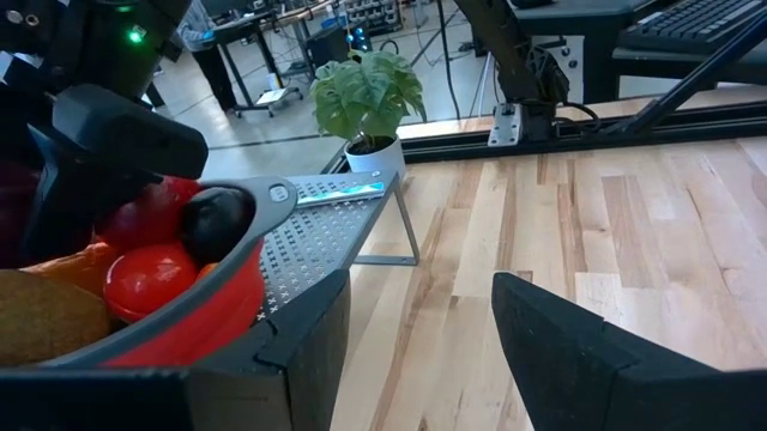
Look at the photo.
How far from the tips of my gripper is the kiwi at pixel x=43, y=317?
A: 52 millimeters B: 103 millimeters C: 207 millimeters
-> C
